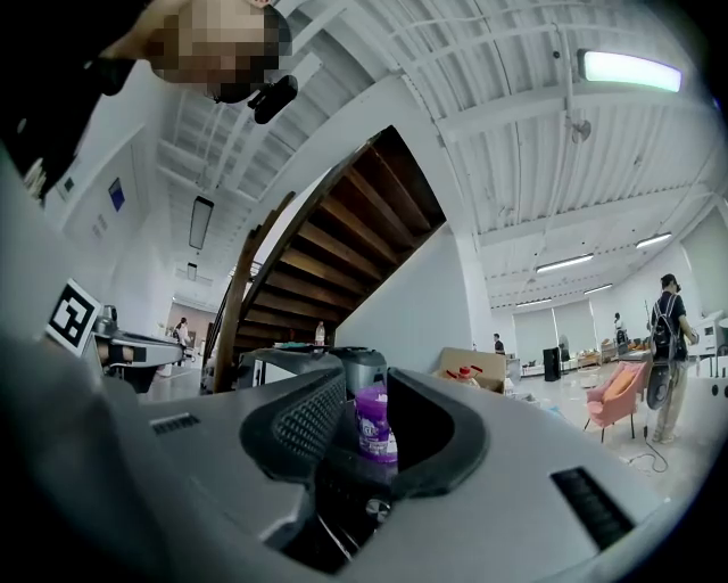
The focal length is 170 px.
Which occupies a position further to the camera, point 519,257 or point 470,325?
point 519,257

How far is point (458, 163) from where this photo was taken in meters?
1.225

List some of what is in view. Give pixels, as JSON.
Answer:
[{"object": "purple bucket", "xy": [374, 428]}]

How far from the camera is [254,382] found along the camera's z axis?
81.8 cm

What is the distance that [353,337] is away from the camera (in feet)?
7.020

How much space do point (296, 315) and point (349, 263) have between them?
3.165ft

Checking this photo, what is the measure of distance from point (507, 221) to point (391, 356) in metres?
2.265

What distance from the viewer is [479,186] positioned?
1.408m

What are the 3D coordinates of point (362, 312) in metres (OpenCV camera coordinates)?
(-0.031, 0.338, 2.161)

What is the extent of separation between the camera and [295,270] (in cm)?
149.6

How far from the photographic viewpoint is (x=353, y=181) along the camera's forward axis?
1.132 meters

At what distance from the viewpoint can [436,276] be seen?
1765 millimetres

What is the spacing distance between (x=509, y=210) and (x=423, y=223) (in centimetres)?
113.9

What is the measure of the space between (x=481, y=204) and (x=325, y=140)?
172.8 cm

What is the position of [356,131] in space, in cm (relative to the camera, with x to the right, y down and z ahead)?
(-5.1, -97.3, 86.7)

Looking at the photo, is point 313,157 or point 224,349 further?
point 224,349

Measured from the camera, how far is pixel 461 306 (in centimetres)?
154.7

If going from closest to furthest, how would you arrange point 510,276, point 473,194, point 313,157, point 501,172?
point 313,157, point 501,172, point 473,194, point 510,276
